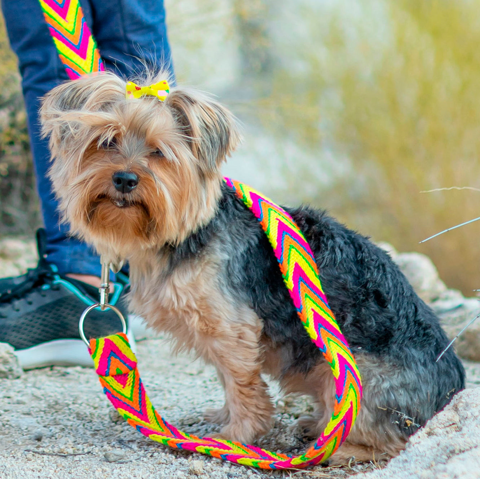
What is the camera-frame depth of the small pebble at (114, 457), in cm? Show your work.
Opposite edges: (104, 457), (125, 455)
True size parallel to the image plane ≈ 10.2 cm
Size in pixels = √((125 - 104)² + (457 - 455)²) = 21 px
Focal length ≈ 540 px
Distance = focal length · true size / size in pixels = 540 · 10.2 / 21 = 262.3 cm
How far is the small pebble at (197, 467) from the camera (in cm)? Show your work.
Opposite edges: (197, 459), (197, 476)
True size parallel to the image plane ≈ 7.2 cm
Size in pixels = 476 - 459 = 17 px
Distance = focal length · true size / size in pixels = 540 · 7.2 / 17 = 228.7 cm
